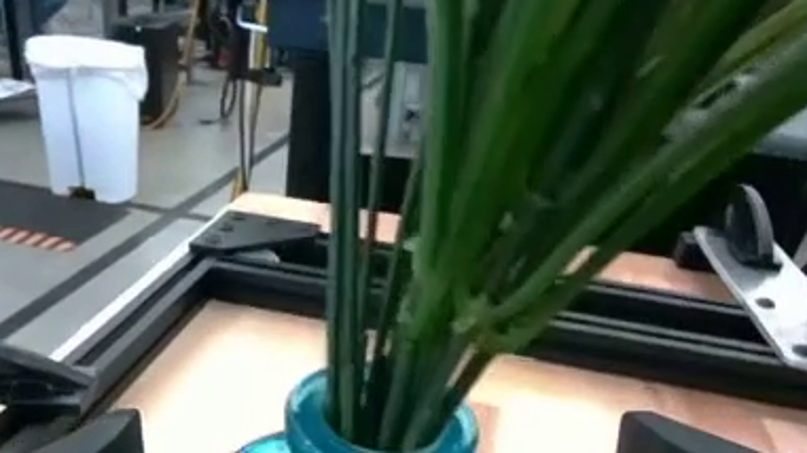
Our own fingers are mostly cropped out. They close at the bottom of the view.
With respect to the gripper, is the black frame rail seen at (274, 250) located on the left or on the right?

Left.

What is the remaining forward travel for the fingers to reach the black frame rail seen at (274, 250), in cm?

27.7 centimetres.

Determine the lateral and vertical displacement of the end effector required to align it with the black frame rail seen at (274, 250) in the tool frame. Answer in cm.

Left 3.9 centimetres, down 3.9 centimetres.

